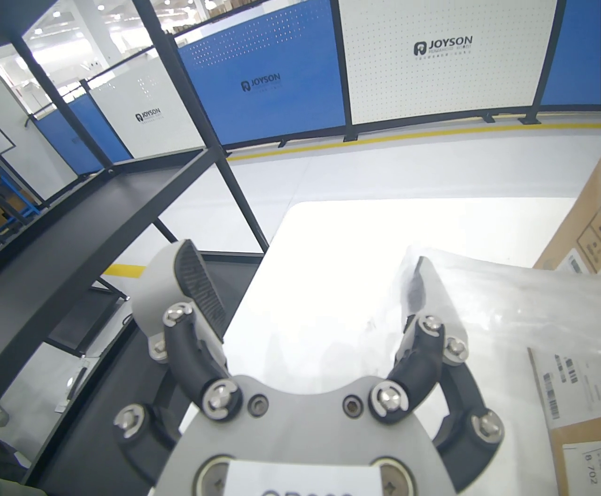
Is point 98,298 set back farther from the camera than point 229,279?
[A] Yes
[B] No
[A]
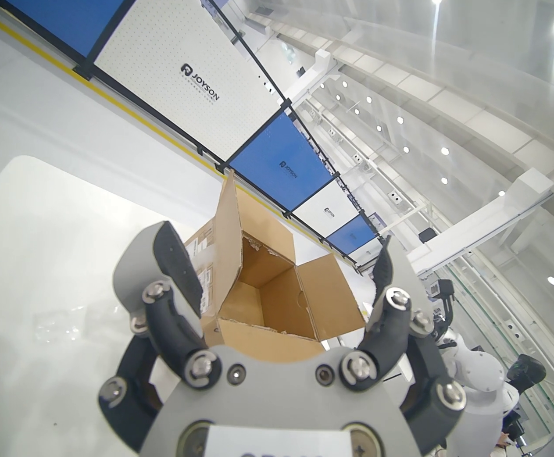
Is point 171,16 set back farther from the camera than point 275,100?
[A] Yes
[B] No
[B]
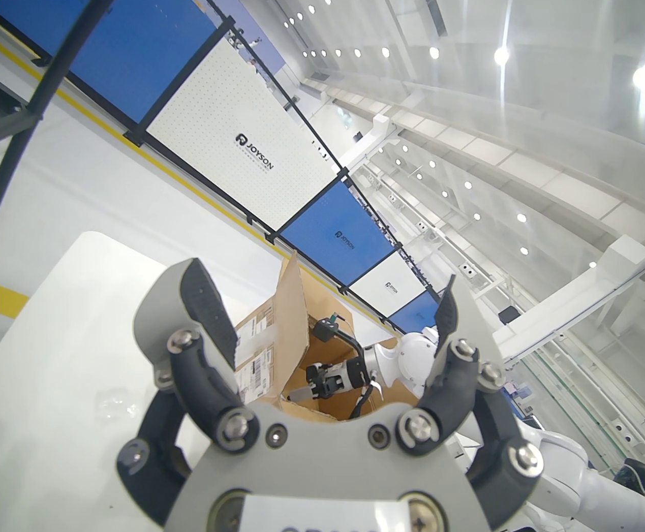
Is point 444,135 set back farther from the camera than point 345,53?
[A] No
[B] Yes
[A]
